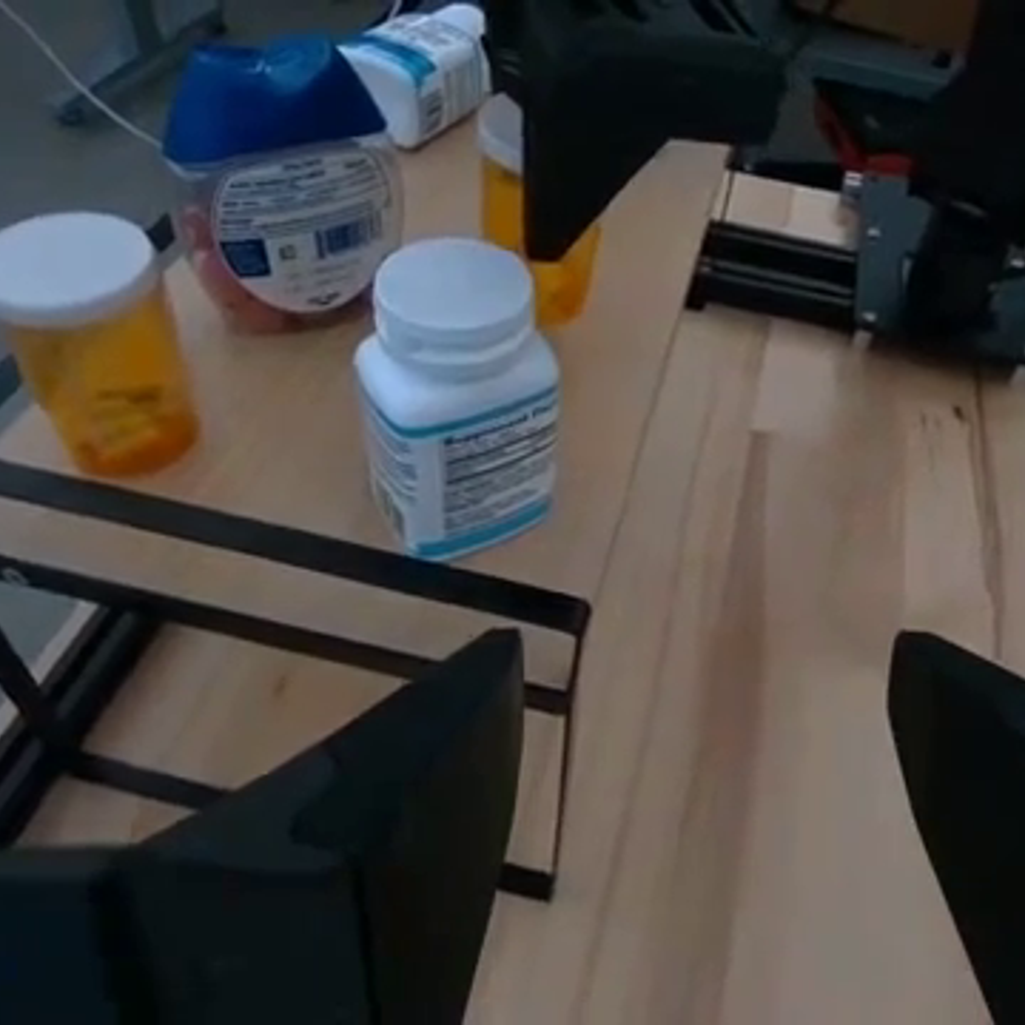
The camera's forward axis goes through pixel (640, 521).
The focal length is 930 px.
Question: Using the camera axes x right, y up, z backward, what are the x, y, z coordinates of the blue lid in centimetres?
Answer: [-11.4, 13.0, -28.2]

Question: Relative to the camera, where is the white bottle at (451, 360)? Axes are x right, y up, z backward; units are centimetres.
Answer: [-4.5, 3.9, -22.3]

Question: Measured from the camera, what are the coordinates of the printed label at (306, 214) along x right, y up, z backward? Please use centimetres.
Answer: [-11.0, 10.2, -30.5]

